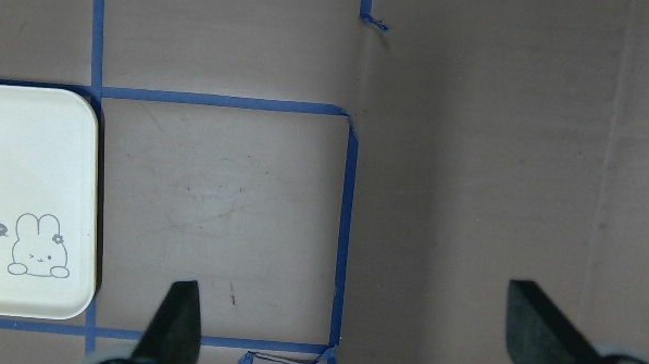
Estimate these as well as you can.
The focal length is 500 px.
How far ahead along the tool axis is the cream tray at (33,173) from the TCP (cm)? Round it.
Around 31cm to go.
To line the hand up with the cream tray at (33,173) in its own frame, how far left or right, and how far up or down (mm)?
Shift 283mm to the left and 37mm down.
